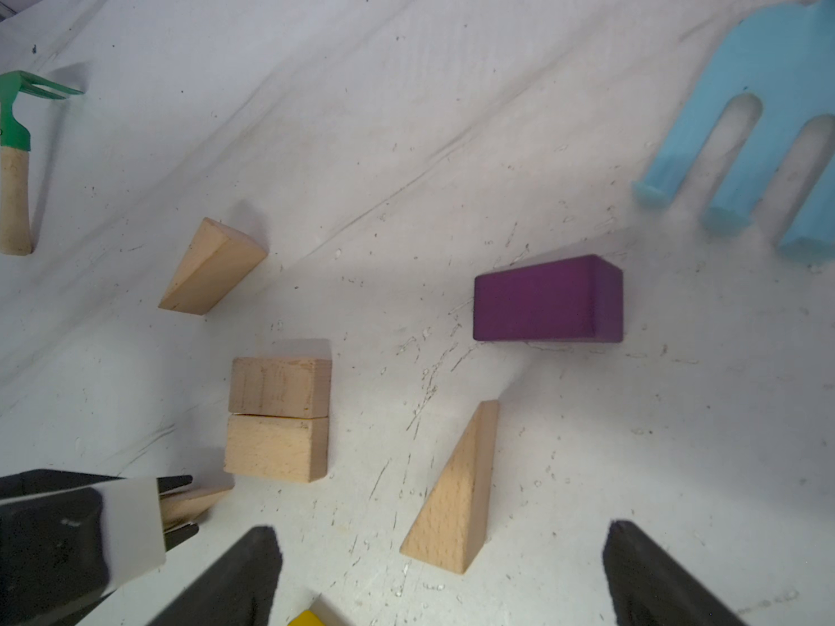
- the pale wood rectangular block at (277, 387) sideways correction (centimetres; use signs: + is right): -9
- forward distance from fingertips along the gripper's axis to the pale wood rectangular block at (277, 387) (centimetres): 11
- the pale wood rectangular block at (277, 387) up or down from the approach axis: down
